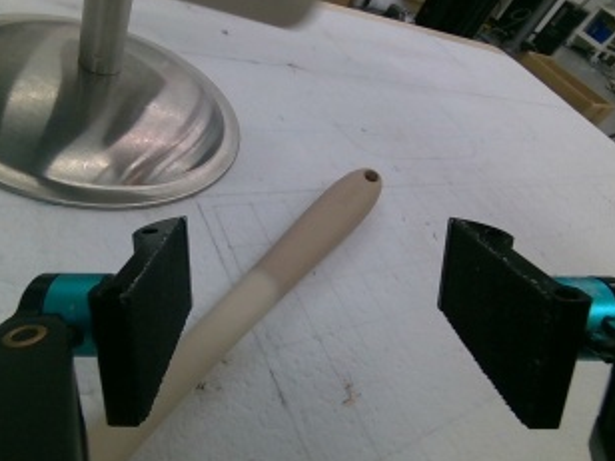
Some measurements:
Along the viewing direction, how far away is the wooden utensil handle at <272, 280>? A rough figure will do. Approx. 16 cm.
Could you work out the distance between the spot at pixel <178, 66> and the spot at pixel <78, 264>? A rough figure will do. Approx. 14 cm.
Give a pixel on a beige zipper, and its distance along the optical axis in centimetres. I can't find the beige zipper in this picture.
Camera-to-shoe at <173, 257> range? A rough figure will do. No shoe in view, so I can't say.
